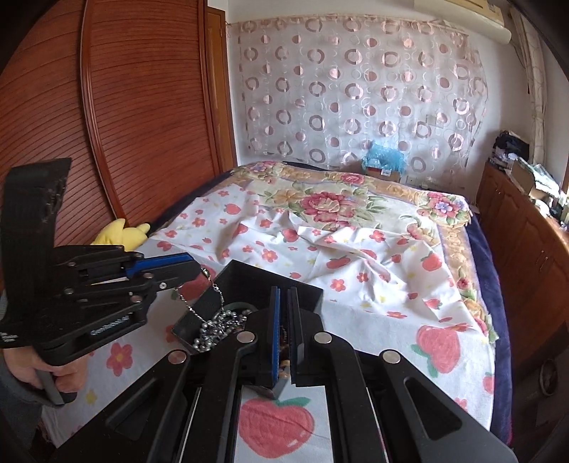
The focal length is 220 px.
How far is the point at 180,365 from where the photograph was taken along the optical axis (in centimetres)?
6.2

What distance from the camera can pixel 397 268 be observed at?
653mm

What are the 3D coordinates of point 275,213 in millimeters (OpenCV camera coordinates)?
(-38, -120, 978)

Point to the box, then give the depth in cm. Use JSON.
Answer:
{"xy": [249, 281], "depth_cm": 28.1}

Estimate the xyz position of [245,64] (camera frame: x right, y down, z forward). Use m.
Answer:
(-0.367, -1.676, 1.587)

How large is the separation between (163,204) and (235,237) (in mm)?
530

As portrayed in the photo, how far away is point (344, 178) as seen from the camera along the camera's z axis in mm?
1222

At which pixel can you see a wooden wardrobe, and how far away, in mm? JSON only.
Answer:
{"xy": [142, 107], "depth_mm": 681}

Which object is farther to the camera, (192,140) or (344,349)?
(192,140)

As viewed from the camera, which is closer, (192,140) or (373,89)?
(192,140)

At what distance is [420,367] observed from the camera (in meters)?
0.195

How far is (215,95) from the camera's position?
1050mm

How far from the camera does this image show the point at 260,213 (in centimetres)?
95.6

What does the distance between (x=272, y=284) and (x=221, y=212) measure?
2.392 ft

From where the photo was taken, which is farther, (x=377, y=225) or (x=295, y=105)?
(x=295, y=105)

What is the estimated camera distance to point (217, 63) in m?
1.464

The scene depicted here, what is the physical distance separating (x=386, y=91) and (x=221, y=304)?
1906 mm

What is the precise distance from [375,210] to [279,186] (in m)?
0.530

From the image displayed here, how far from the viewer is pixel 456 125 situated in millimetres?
1184
